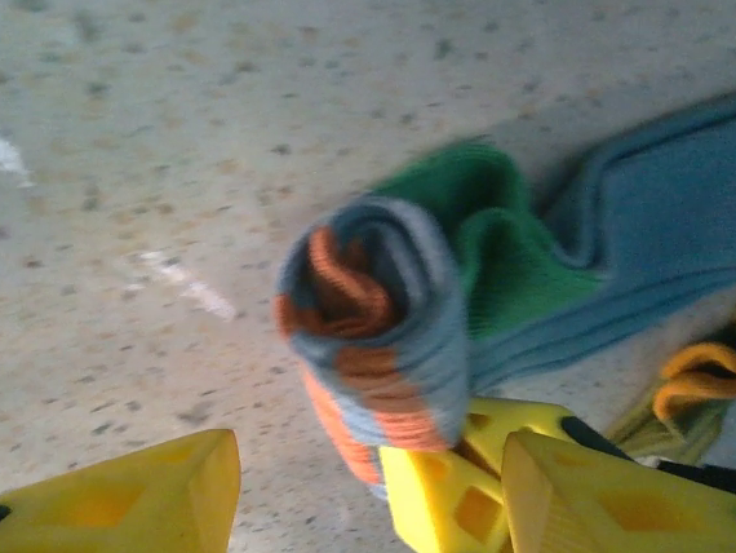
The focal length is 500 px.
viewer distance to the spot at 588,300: 17.6cm
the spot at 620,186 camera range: 14.3cm
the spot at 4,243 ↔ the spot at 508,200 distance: 10.6cm
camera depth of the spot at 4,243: 9.4cm
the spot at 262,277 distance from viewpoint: 12.2cm
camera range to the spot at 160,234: 10.5cm
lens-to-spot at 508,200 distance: 12.0cm
